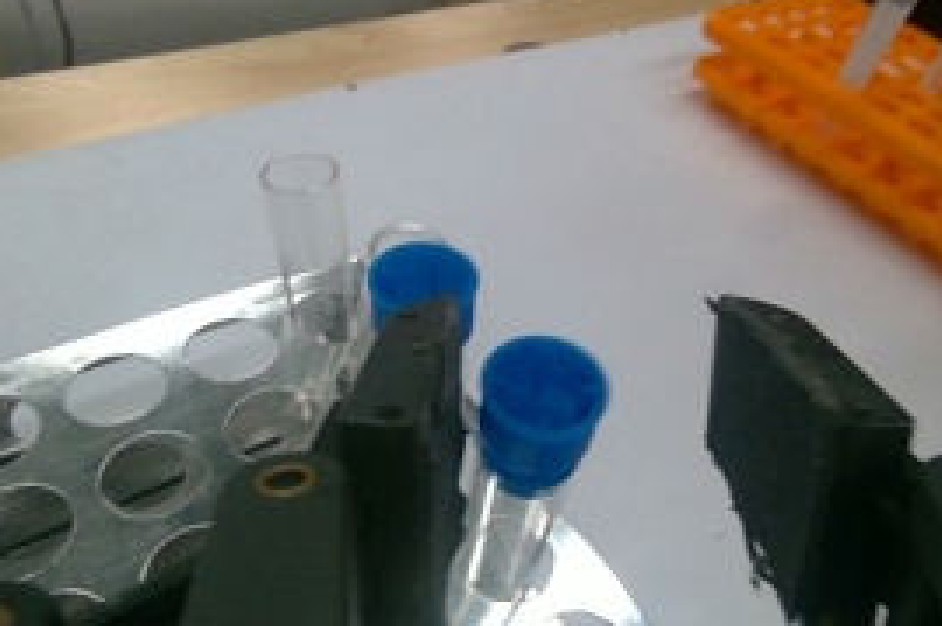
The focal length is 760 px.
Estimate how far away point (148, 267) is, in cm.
27.5
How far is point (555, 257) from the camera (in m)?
0.318
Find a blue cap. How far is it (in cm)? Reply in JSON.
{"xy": [421, 271], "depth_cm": 10.2}
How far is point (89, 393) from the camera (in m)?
0.151
